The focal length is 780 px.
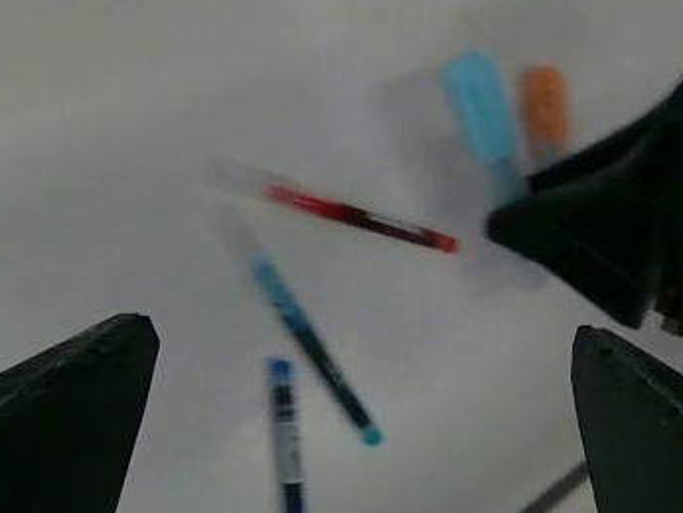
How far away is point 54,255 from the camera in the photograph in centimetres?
32.1

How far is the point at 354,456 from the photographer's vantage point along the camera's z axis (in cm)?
39.5

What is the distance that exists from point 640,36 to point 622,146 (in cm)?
23.1

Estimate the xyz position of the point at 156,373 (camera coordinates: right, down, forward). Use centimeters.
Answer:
(-8.0, 5.1, 34.4)

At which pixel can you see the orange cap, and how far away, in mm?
(547, 107), 440 mm

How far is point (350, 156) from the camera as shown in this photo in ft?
1.280

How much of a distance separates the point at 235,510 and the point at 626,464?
0.281 meters

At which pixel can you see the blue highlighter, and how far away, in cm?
(478,109), 32.6 cm

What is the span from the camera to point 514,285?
1.467 ft

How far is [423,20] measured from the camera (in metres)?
0.411

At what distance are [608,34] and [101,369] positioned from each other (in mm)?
442

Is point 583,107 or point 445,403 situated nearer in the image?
point 445,403

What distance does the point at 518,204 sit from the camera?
1.066 feet

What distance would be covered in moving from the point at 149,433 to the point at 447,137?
0.215 metres

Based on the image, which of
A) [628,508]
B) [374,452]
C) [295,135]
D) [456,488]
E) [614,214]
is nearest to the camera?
[628,508]

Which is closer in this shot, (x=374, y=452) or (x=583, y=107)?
(x=374, y=452)

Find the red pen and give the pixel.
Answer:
(358,219)

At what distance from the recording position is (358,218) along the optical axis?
389 millimetres

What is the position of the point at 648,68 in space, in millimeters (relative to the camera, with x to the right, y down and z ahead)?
(205, -126, 505)

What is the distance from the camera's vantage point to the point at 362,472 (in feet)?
1.305

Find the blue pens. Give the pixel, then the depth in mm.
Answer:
(320, 358), 380 mm
